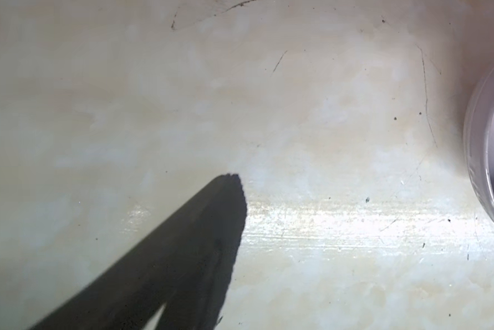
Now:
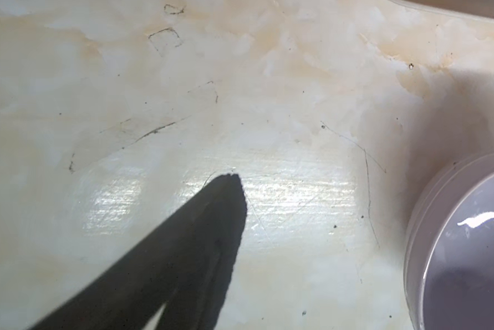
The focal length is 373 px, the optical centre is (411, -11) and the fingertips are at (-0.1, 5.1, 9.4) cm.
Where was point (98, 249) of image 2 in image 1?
[190, 104]
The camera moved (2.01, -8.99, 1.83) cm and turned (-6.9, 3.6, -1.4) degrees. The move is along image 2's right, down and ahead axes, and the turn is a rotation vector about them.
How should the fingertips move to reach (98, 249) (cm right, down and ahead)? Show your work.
Match in image 1: (190, 104)
Lens distortion: small
Without the rotation = (190, 104) rotated by (6.9, -3.6, 1.4) degrees = (162, 54)
Disparity in y = 54 - 249 = -195 px
Pixels from centre = 54 - (-11) = 65 px
Depth = (focal length * move down - pixels from centre * move ahead) / disparity = (373 * (-8.99) - 65 * 1.83) / (-195) = (-3353.27 - 118.95) / (-195) = -3472.22 / (-195) = 17.8 cm
Right of the camera: about -15.0 cm
Down from the camera: about 11.6 cm
Offset = (right, down, depth) - fingertips = (-15.0, 11.6, 17.8) - (-0.1, 5.1, 9.4) = (-14.9, 6.5, 8.4) cm
Would the fingertips close on that exact spot? no
